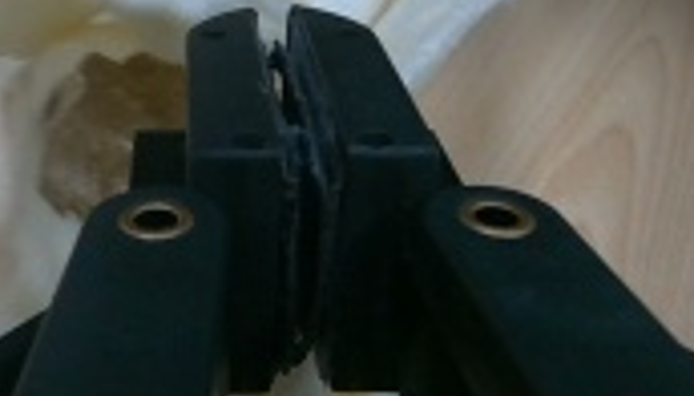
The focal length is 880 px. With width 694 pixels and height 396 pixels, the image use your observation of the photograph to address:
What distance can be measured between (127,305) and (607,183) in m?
0.192

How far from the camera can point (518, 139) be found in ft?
0.780

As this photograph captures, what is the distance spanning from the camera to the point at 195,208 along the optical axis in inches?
3.03

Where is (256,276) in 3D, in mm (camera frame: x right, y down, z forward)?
(-9, 7, 84)

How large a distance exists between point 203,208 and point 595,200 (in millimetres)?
174

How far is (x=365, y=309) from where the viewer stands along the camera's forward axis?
8.7 centimetres

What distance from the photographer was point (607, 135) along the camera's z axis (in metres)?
0.247

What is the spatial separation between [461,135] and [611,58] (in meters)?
0.060

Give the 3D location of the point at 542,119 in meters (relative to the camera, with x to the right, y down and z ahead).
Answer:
(0.051, -0.022, 0.243)

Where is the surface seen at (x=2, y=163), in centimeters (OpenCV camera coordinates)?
(-7.8, -0.7, 19.0)

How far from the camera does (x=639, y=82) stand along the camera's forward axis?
26.1 centimetres

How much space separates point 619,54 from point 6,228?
0.179 metres

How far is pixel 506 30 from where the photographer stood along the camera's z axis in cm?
25.7

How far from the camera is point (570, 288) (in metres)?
0.070

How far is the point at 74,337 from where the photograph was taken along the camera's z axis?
61 millimetres

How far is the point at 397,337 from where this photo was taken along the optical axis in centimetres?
8.7
